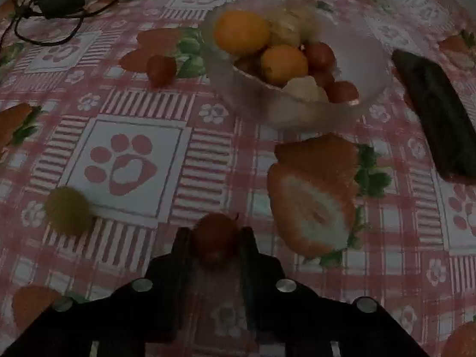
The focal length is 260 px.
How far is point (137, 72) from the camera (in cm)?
19.7
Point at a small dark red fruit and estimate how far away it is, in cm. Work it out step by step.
Location: (215, 236)
Edges: (213, 267), (216, 213)
Apparent size = √((216 - 213)² + (267 - 213)²) = 54 px
Physical size ≈ 2.6 cm
Distance = focal length · physical size / apparent size = 260 · 2.6 / 54 = 12.5 cm
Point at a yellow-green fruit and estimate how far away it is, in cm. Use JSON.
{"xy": [68, 211], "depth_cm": 11.8}
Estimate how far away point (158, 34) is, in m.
0.228
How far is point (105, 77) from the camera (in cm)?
19.5
